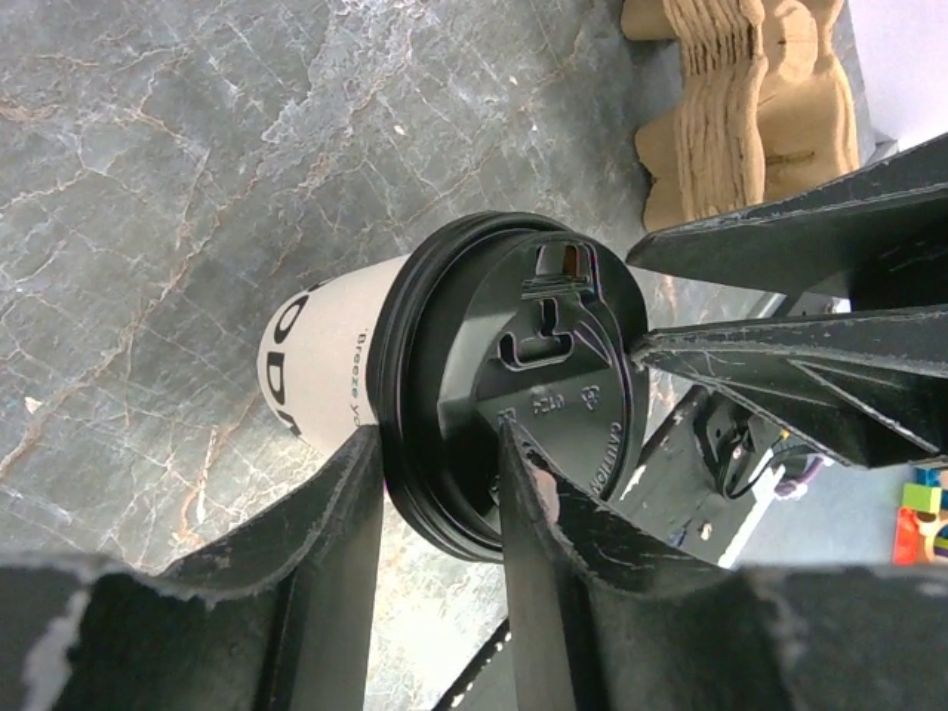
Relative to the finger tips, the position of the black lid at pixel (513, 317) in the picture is higher.
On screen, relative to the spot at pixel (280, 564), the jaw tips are higher.
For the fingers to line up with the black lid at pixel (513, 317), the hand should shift 1.7cm to the right.
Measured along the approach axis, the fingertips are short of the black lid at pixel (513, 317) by 2.0cm.
